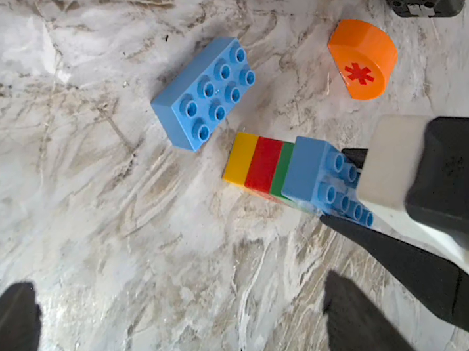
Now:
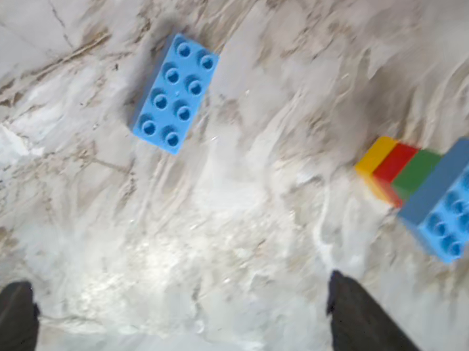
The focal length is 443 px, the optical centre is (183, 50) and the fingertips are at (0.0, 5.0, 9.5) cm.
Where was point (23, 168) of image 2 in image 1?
[40, 86]
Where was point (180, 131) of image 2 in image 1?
[208, 129]
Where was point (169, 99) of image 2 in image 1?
[212, 93]
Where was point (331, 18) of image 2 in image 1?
[308, 102]
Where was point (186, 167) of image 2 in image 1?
[178, 174]
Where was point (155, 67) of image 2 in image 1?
[200, 59]
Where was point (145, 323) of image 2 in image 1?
[72, 348]
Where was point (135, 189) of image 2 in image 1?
[130, 174]
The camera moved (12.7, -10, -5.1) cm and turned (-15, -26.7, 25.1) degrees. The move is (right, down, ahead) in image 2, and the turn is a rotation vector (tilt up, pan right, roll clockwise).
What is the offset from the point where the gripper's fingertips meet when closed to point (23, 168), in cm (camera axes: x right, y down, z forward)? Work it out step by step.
In image 1: (40, 86)
Lens distortion: small
Without the rotation = (40, 86) rotated by (15, 26.7, -25.1) degrees = (249, -17)
Parallax in x = 249 − 23 = 226 px
Pixels from centre = 249 − 183 = 66 px
Depth = (focal length × move right − pixels from centre × move ahead) / parallax = (443 × 12.7 − 66 × (-5.1)) / 226 = (5626.1 − (-336.6)) / 226 = 5962.7 / 226 = 26.4 cm
Right of the camera ≈ -9.5 cm
Down from the camera ≈ 6.6 cm
Offset = (right, down, depth) − fingertips = (-9.5, 6.6, 26.4) − (0.0, 5.0, 9.5) = (-9.5, 1.6, 16.9) cm
Would the fingertips close on that exact spot? no
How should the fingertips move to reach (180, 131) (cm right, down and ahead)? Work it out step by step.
In image 1: (208, 129)
Lens distortion: small
Without the rotation = (208, 129) rotated by (15, 26.7, -25.1) degrees = (442, -54)
Parallax in x = 442 − 180 = 262 px
Pixels from centre = 442 − 183 = 259 px
Depth = (focal length × move right − pixels from centre × move ahead) / parallax = (443 × 12.7 − 259 × (-5.1)) / 262 = (5626.1 − (-1320.9)) / 262 = 6947 / 262 = 26.5 cm
Right of the camera ≈ -0.2 cm
Down from the camera ≈ 4.6 cm
Offset = (right, down, depth) − fingertips = (-0.2, 4.6, 26.5) − (0.0, 5.0, 9.5) = (-0.2, -0.4, 17.0) cm
Would the fingertips close on that exact spot? no
